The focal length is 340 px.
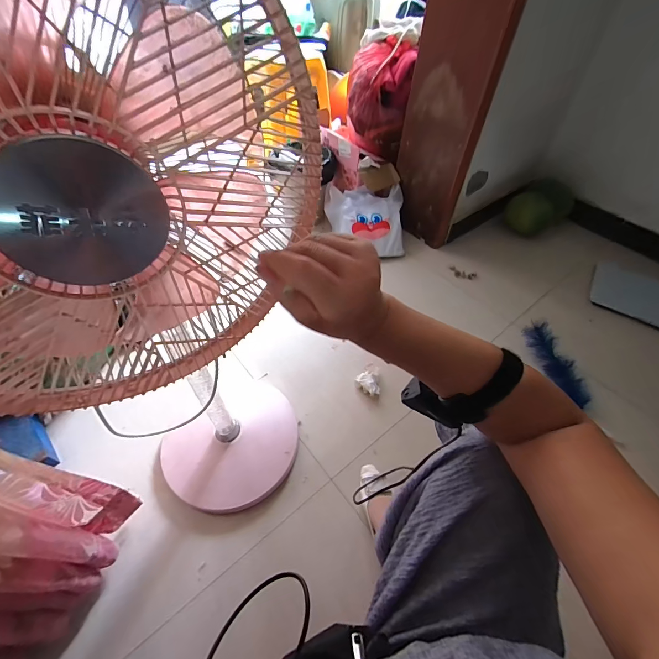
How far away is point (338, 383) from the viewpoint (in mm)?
999

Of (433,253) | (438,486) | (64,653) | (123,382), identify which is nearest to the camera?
(123,382)

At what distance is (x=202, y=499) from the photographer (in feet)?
2.475

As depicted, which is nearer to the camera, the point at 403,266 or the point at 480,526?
the point at 480,526

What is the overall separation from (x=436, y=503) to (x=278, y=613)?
0.440 m

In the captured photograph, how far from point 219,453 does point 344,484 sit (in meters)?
0.311

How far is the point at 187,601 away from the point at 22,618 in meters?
0.256

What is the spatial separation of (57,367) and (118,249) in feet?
0.393

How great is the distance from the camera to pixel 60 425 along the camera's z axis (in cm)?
88.8

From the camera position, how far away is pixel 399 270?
146.1 centimetres

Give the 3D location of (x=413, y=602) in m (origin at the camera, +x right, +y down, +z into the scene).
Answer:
(0.094, 0.305, 0.376)

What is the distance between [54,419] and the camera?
890 mm

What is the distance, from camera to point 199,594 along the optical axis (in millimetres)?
670

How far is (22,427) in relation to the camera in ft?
2.715

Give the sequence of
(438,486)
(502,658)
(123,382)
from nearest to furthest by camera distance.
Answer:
(502,658) < (123,382) < (438,486)

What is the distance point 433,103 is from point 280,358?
3.357 ft

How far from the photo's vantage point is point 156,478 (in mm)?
798

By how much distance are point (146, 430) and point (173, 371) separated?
2.313 feet

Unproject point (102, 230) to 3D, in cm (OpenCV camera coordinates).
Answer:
(-15.3, -6.6, 22.5)

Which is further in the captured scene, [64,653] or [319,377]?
[319,377]

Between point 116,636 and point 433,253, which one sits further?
point 433,253

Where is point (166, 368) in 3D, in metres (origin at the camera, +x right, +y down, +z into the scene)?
(-0.164, 0.039, 0.336)

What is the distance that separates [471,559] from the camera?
1.129 ft
